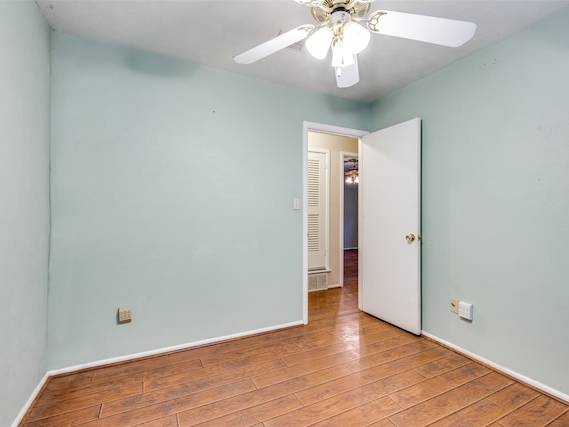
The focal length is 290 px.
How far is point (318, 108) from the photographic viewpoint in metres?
2.96

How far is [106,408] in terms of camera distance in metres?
1.70

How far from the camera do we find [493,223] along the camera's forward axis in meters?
2.07

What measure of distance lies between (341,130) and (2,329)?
2.95m

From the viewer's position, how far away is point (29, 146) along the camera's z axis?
1.68 metres

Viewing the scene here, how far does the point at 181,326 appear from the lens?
239 centimetres

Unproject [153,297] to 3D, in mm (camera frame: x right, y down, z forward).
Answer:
(-1028, 662, 2305)

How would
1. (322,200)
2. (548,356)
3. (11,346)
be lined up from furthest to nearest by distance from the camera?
1. (322,200)
2. (548,356)
3. (11,346)

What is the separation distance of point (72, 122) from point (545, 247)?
3278 mm

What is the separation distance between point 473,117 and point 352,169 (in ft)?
21.0

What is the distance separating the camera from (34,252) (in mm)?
1770

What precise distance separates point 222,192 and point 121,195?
76 centimetres

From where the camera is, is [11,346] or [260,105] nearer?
[11,346]

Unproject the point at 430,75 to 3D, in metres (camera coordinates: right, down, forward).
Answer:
(1.31, -1.24, 2.54)

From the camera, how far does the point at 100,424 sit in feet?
5.17

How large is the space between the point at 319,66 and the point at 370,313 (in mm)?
2528

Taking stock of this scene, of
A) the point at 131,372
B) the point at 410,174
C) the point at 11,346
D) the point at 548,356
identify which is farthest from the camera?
the point at 410,174

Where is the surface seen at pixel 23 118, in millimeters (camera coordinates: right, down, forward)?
(-1410, -514, 1605)

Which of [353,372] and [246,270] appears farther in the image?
[246,270]

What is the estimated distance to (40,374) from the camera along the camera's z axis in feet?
6.19

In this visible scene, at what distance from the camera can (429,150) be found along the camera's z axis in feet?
8.41

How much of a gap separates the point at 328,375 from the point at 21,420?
1.77 metres

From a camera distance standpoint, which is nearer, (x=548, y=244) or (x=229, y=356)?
(x=548, y=244)
